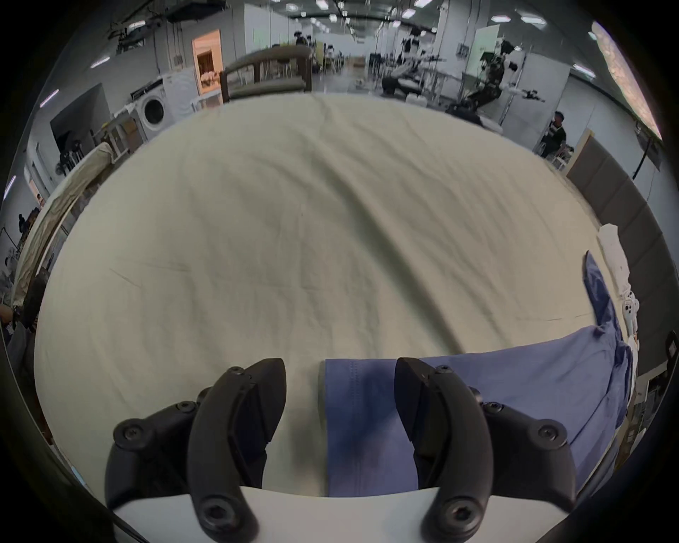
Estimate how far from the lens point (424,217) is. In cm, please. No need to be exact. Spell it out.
eighteen centimetres

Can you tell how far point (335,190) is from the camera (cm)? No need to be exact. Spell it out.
nineteen centimetres

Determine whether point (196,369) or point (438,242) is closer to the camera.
point (196,369)

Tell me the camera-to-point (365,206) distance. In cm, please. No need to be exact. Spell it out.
eighteen centimetres

